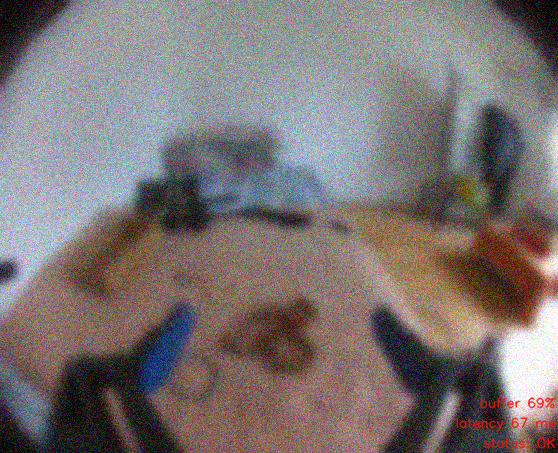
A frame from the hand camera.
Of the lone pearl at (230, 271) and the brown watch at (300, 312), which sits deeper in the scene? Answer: the lone pearl
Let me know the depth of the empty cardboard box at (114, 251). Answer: 45.3 cm
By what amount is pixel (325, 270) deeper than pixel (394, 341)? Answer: 37.3 cm
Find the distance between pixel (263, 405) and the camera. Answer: 20.5 cm
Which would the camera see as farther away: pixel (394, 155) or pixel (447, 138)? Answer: pixel (394, 155)
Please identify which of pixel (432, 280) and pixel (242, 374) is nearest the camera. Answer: pixel (242, 374)
